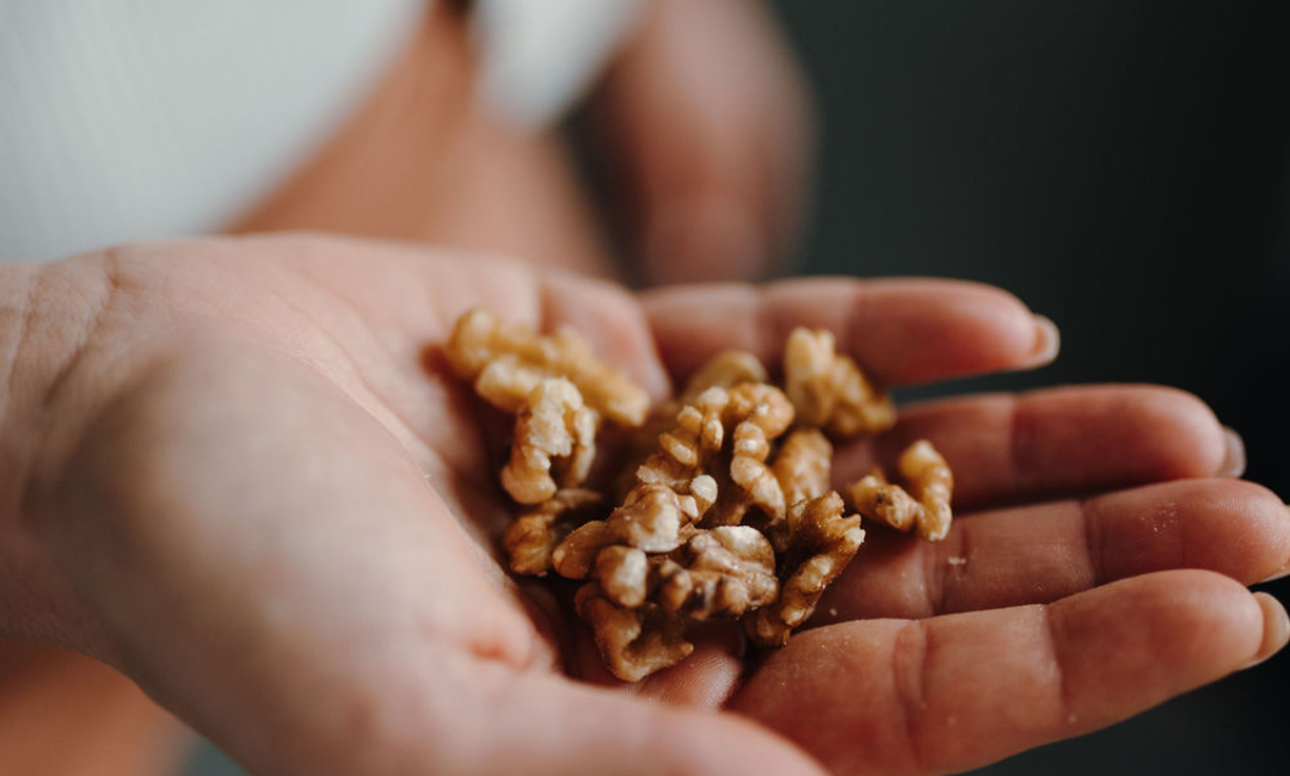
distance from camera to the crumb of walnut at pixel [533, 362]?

254 millimetres.

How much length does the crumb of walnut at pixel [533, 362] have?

32 millimetres.

